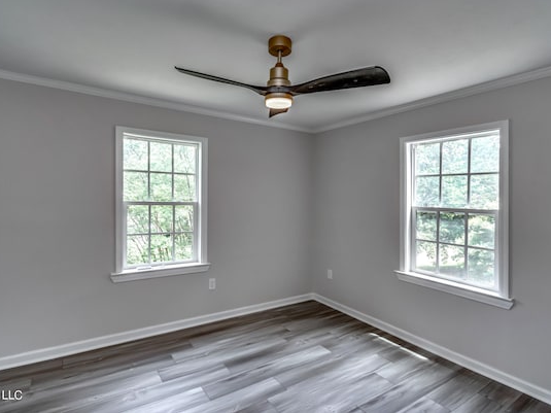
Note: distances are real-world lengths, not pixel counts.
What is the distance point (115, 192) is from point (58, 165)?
511mm

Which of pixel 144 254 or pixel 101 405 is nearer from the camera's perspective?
pixel 101 405

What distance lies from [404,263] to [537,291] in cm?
110

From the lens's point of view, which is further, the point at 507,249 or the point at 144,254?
the point at 144,254

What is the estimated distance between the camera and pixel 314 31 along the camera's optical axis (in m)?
1.80

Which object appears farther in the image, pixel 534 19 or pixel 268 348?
pixel 268 348

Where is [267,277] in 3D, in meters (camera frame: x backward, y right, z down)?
(-3.97, -0.11, 0.93)

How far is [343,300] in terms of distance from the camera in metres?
3.96

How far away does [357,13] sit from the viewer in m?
1.64

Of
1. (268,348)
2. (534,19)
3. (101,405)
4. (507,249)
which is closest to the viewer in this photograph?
(534,19)

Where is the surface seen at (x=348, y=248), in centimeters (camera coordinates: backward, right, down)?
(-389, 92, 54)

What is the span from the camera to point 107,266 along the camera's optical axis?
287cm

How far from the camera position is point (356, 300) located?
3778 mm

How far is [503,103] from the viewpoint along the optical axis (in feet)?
8.23

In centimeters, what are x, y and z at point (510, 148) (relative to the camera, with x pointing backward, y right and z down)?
(-246, 185, -46)

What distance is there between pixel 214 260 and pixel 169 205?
82 cm

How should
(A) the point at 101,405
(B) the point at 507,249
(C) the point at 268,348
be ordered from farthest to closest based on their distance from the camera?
(C) the point at 268,348 → (B) the point at 507,249 → (A) the point at 101,405

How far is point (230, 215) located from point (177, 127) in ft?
3.80

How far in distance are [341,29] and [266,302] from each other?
126 inches

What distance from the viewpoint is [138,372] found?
246cm

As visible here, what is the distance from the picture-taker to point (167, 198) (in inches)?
127

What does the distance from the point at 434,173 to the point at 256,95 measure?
1.90 metres

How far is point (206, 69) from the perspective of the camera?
2.31m
